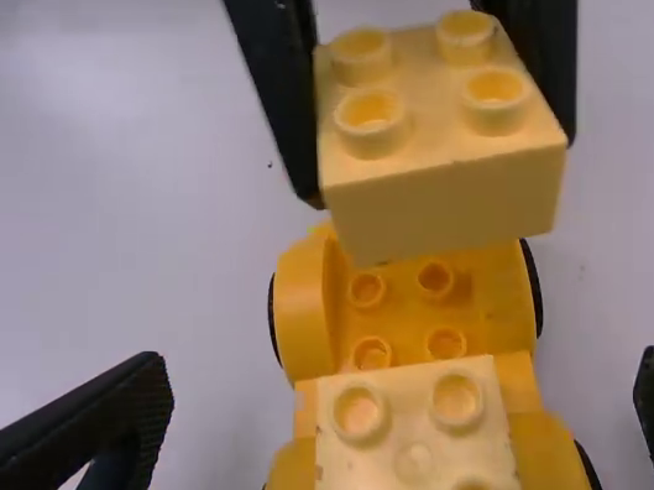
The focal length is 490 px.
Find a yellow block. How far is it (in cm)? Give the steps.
Location: (445, 199)
Edges: (317, 155), (552, 114)
Size in the image = sqrt((552 - 317)^2 + (155 - 114)^2) = 239 px
Real size: about 3.2 cm
Distance = focal length * real size / size in the image = 490 * 3.2 / 239 = 6.6 cm
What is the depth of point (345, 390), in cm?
8.5
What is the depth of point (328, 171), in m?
0.064
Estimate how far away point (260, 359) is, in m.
0.131
